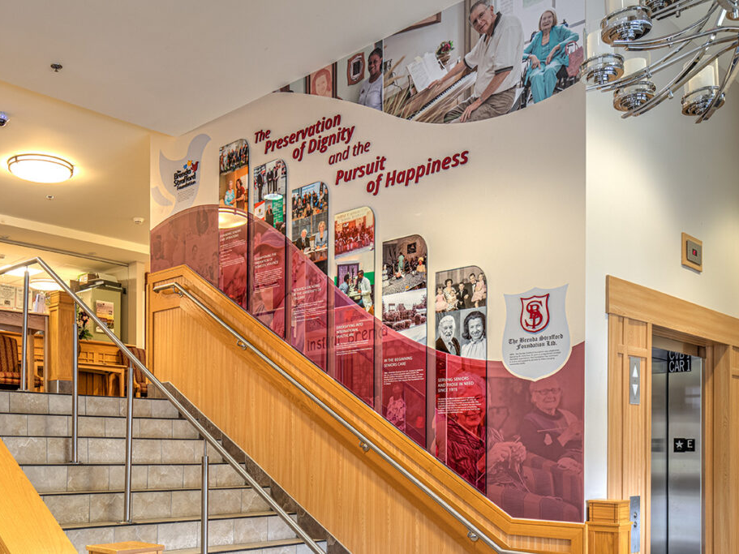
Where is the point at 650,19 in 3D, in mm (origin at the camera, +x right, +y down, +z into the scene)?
(862, -790, 2405)

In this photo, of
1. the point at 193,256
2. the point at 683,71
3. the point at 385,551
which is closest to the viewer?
the point at 683,71

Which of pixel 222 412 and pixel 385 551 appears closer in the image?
pixel 385 551

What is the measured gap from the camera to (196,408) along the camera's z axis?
6.27 metres

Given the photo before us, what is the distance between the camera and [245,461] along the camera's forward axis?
580cm

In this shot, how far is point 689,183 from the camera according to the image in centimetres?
525

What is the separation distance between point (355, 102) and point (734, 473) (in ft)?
12.1

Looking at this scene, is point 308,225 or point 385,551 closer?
point 385,551

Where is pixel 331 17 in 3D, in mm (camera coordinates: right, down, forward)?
(-240, -1638, 4985)

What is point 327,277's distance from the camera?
210 inches

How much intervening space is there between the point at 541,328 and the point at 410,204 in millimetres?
1228

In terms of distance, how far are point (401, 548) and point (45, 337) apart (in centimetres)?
383

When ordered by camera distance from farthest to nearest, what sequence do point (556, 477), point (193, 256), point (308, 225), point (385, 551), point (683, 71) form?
1. point (193, 256)
2. point (308, 225)
3. point (385, 551)
4. point (556, 477)
5. point (683, 71)

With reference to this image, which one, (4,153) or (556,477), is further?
(4,153)

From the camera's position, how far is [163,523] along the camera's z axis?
452 cm

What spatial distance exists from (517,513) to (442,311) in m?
1.19

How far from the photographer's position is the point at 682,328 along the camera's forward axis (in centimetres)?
493

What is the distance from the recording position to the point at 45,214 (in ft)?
33.0

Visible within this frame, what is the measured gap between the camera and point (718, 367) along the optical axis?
5.56 m

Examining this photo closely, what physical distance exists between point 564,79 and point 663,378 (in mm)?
2477

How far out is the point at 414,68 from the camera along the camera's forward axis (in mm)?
4989

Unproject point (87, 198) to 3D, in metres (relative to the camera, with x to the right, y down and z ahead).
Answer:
(-3.33, -0.93, 9.36)

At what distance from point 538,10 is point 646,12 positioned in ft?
6.85
